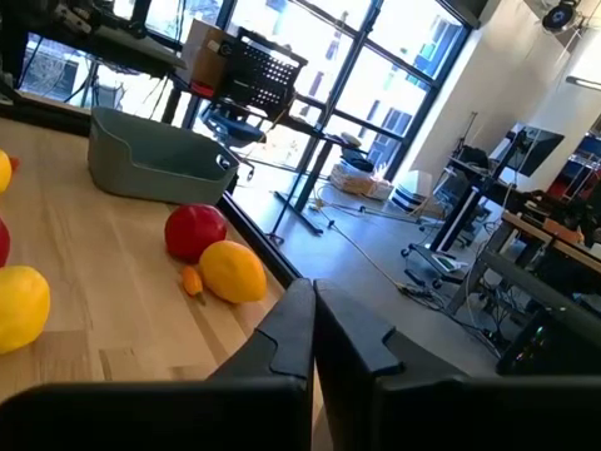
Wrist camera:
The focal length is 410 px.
[request] Is the topmost tomato located at column 195, row 221 sitting left or right of the lemon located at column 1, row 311 in the photo?
a) left
b) right
[reply] b
[request] Which way in the image should the gripper move, vertically, to close in on the lemon? Choose up or down.
a) up
b) down
[reply] b
[request] Choose up or down. In the frame, which way is the topmost tomato located at column 195, row 221 from the lemon?
a) down
b) up
[reply] b
